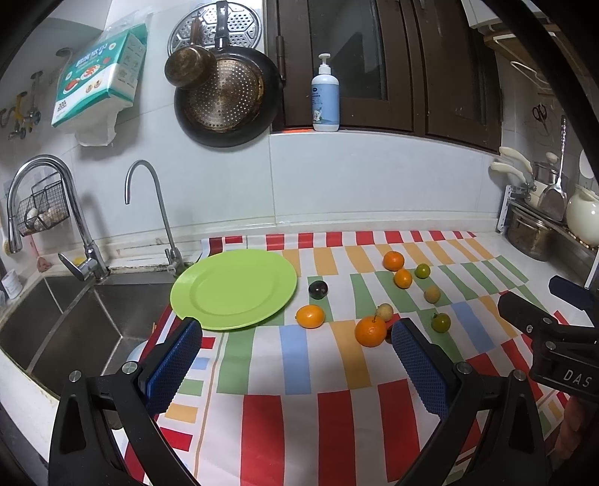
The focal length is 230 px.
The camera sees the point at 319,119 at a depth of 17 inches.
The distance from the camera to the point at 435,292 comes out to 13 inches.
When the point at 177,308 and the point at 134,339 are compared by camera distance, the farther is the point at 134,339.
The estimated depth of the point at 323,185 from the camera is 20 inches.
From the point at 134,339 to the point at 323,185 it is 26 inches.
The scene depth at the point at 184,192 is 19 inches.
